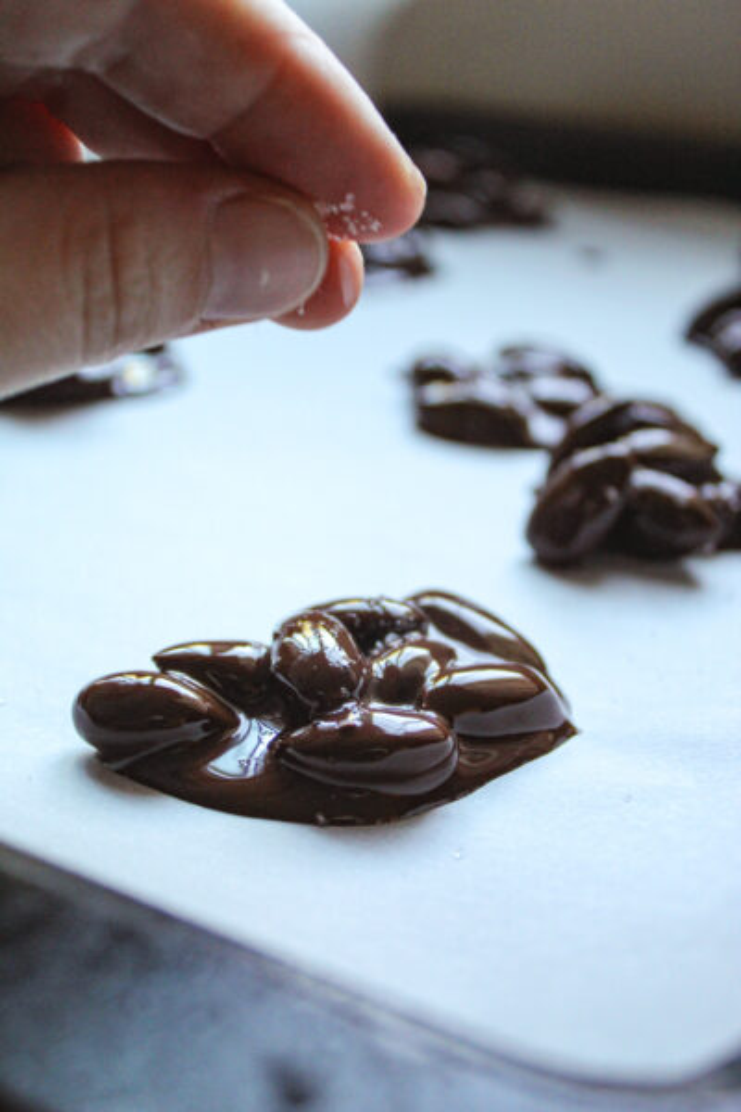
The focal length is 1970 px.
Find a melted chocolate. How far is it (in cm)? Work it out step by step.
Position in the image: (334, 714)
Edge pixels: (82, 732), (560, 695)
Span in pixels = √((560 − 82)² + (732 − 695)²) = 479 px
Real span ≈ 6.0 cm
Depth = focal length × real span ÷ span in pixels = 1970 × 6.0 ÷ 479 = 24.7 cm
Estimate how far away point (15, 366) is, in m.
0.238
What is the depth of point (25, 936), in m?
0.212
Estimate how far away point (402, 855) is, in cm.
23.3
